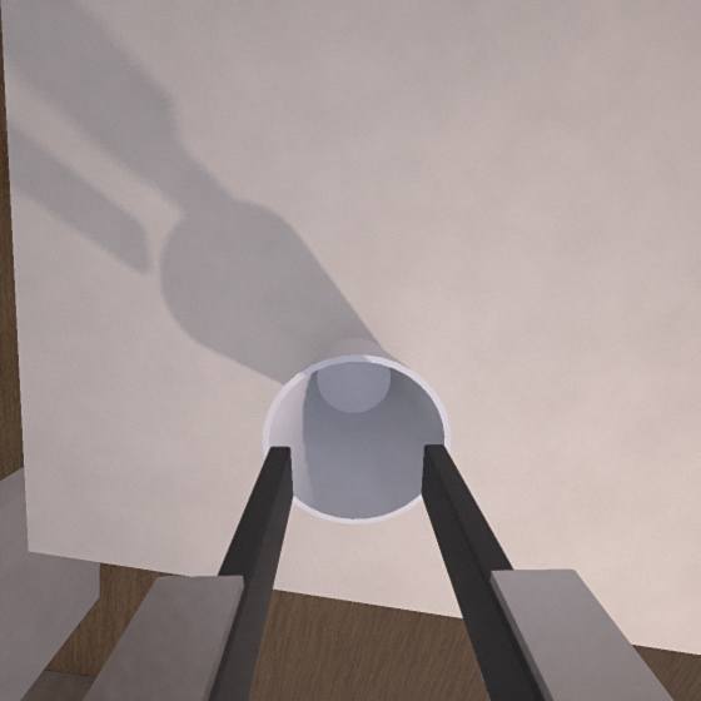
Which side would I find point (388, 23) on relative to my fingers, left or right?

right

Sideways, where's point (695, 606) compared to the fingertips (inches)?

12.8 inches right

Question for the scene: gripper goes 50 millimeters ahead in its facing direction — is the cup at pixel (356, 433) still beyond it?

yes

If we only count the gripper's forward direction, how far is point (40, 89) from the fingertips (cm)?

12.2 centimeters

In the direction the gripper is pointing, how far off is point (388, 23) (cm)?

11.9 centimeters

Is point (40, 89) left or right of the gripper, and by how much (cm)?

19.1 centimeters left

